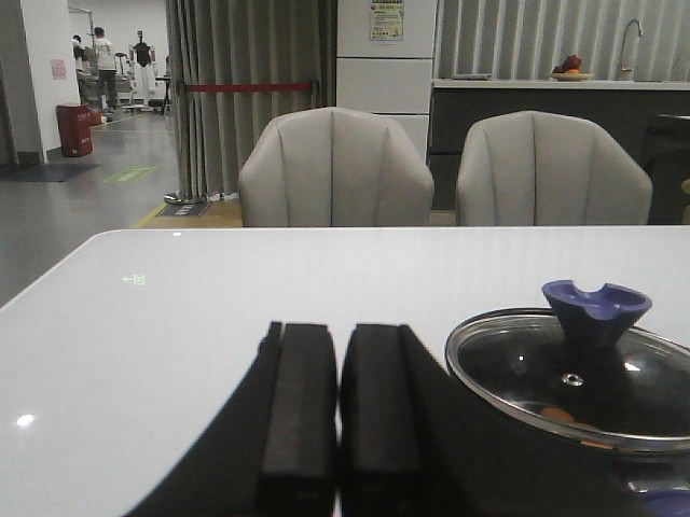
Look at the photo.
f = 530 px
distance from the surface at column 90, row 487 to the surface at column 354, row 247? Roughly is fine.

The distance is about 53 cm.

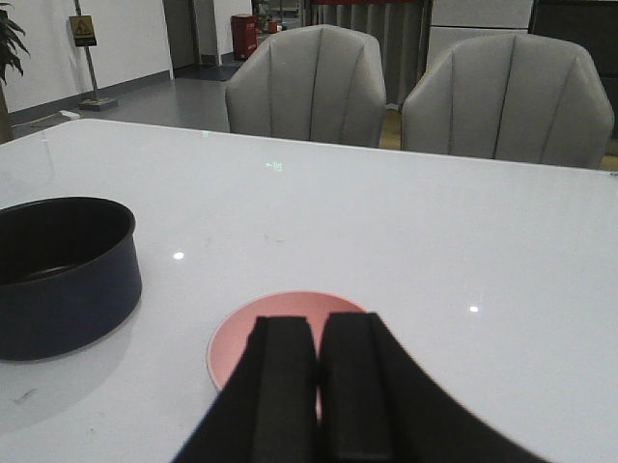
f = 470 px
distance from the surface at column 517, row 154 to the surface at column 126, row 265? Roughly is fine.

The distance is about 104 cm.

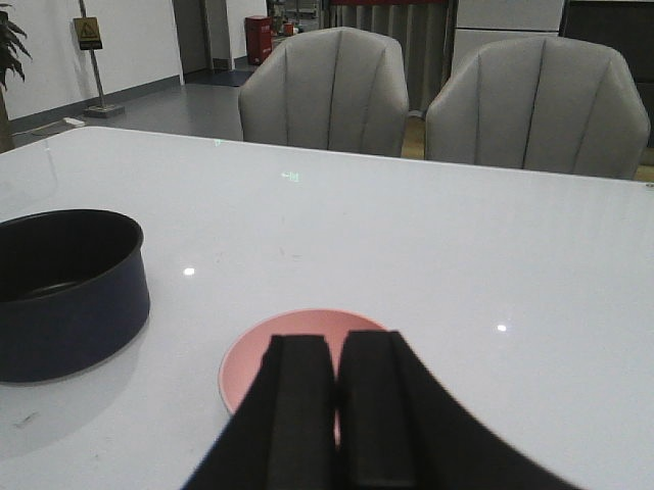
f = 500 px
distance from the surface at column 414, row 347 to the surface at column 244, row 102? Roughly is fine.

The distance is about 106 cm.

